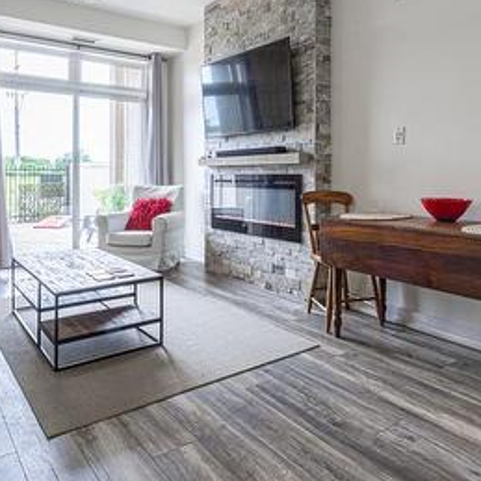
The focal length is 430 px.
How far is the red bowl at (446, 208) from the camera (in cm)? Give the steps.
Endpoints: (420, 201), (472, 202)
Actual span ≈ 29.2 cm
Span in pixels = √((472 - 420)² + (202 - 201)²) = 52 px
Depth = focal length · actual span / span in pixels = 430 · 29.2 / 52 = 241.5 cm
